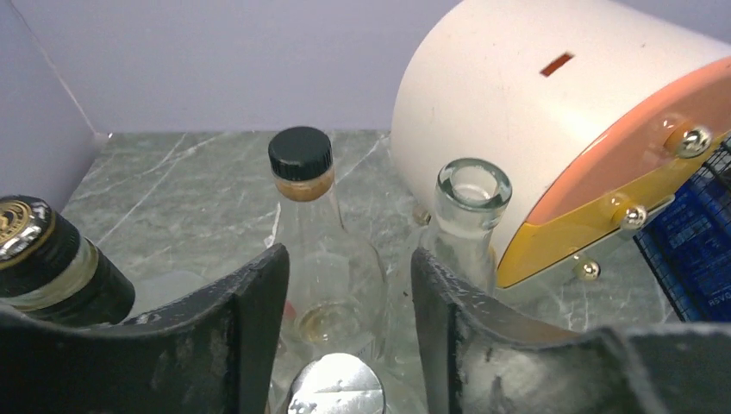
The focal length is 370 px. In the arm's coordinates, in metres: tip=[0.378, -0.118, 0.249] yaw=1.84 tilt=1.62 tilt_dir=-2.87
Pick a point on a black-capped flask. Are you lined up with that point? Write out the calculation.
Black-capped flask: pixel (300, 155)
Spot straight below the gripper: (353, 409)
Gap right in the image ~ -0.023 m
Gap up in the image ~ 0.040 m
Image right, in the arm's axes = (cos(yaw), sin(yaw)) = (cos(1.84), sin(1.84)) = (-0.266, 0.964)
Image up, in the arm's axes = (-sin(yaw), cos(yaw)) = (-0.964, -0.266)
Move = gap right * image right + gap up * image up = -0.023 * (-0.266, 0.964) + 0.040 * (-0.964, -0.266) = (-0.032, -0.033) m
Goal = tip + move = (0.378, -0.118) + (-0.032, -0.033) = (0.346, -0.151) m
Distance to move = sqrt((-0.032)**2 + (-0.033)**2) = 0.046 m
Lined up (within 0.02 m)? 0.046 >= 0.02, so no
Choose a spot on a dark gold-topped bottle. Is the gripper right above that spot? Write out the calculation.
Dark gold-topped bottle: pixel (34, 250)
Spot straight below the gripper: (353, 409)
Gap right in the image ~ -0.093 m
Gap up in the image ~ -0.023 m, after correcting for the viewing angle (in raw pixels, the point is above the landing spot)
Image right, in the arm's axes = (cos(yaw), sin(yaw)) = (cos(1.84), sin(1.84)) = (-0.266, 0.964)
Image up, in the arm's axes = (-sin(yaw), cos(yaw)) = (-0.964, -0.266)
Move = gap right * image right + gap up * image up = -0.093 * (-0.266, 0.964) + (-0.023) * (-0.964, -0.266) = (0.047, -0.084) m
Goal = tip + move = (0.378, -0.118) + (0.047, -0.084) = (0.425, -0.202) m
Distance to move = sqrt(0.047**2 + (-0.084)**2) = 0.096 m
Lined up (within 0.02 m)? 0.096 >= 0.02, so no
